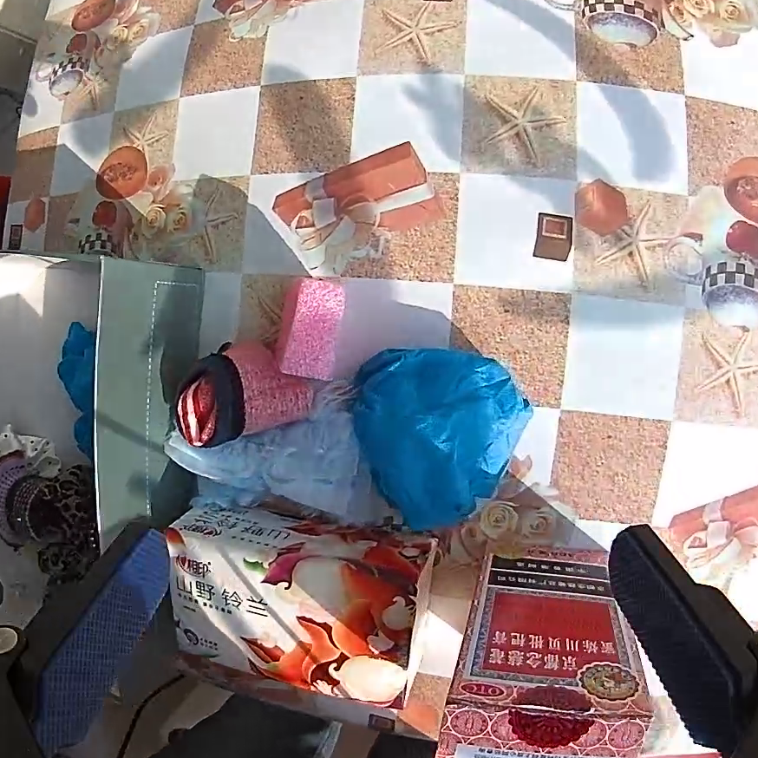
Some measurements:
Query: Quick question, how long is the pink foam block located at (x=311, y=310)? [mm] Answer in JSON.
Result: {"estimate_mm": 47}
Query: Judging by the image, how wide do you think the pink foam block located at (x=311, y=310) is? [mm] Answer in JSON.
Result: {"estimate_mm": 28}
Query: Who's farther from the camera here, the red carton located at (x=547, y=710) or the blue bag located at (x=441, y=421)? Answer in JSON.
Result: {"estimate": "blue bag"}
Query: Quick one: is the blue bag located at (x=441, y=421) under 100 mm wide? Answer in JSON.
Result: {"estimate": true}
